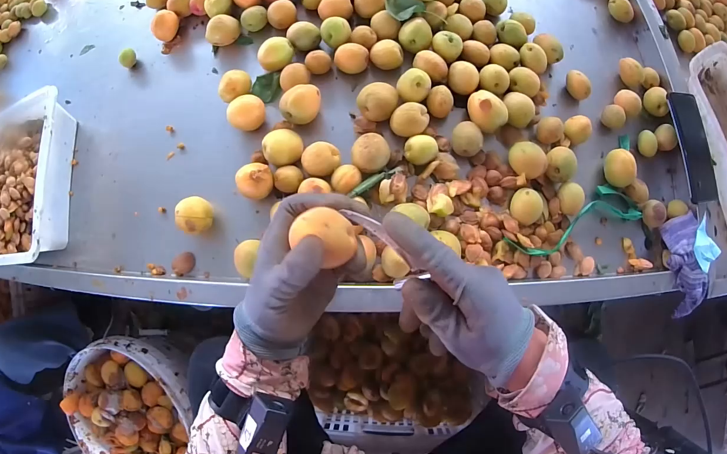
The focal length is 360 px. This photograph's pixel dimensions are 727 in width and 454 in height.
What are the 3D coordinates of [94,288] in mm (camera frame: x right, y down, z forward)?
(-343, 80, 365)

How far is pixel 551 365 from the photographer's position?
0.235 m

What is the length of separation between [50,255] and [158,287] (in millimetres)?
260

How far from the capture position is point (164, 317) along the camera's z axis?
0.791m

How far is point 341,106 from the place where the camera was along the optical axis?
1.611 ft

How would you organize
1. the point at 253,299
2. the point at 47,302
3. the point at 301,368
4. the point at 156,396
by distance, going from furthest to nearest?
the point at 47,302, the point at 156,396, the point at 301,368, the point at 253,299

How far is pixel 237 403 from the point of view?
267 millimetres

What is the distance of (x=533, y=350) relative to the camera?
0.246 meters

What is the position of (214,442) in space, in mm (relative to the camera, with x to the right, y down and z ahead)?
(-128, 193, 260)

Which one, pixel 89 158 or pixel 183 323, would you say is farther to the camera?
pixel 183 323

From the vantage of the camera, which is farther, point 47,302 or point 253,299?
point 47,302

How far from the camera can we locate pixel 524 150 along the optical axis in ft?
1.256

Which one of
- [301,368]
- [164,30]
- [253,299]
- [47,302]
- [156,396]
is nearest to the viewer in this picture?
[253,299]

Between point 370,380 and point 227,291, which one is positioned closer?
point 227,291

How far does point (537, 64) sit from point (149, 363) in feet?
2.348

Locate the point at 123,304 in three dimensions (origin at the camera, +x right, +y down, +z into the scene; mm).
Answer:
(-651, 214, 813)

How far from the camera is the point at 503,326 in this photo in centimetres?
23.2

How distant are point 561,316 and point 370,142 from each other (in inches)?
26.24

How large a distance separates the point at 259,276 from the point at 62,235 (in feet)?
1.332

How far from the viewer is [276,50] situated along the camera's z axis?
0.412 metres

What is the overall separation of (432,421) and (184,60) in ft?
2.399

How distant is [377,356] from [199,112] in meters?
0.496

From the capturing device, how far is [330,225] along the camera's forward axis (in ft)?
0.836
